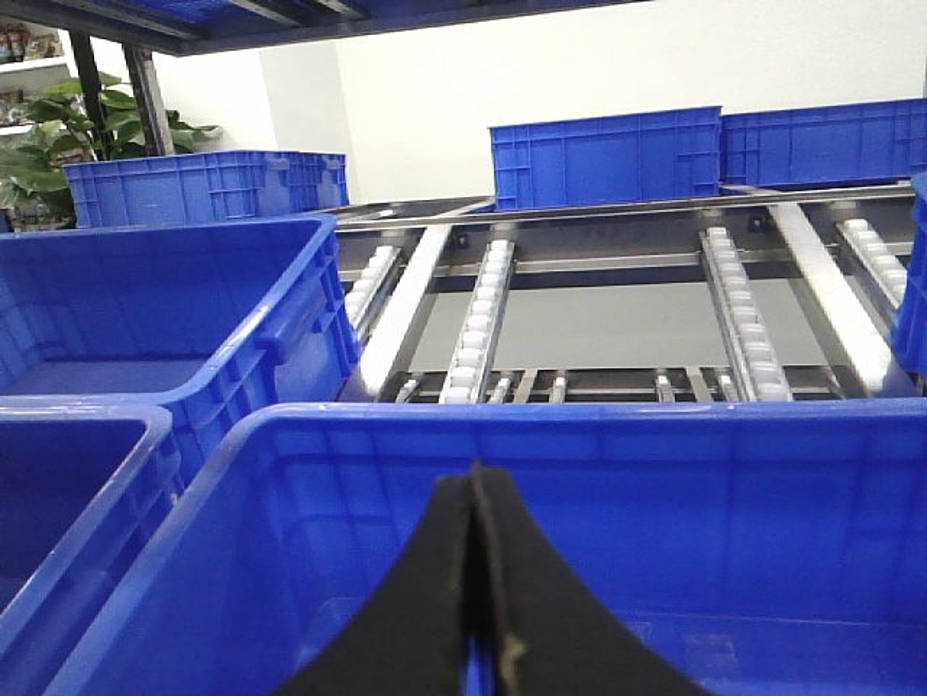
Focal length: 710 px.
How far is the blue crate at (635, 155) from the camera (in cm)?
135.4
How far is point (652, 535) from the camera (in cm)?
42.8
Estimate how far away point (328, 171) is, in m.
1.984
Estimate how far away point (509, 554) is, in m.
0.086
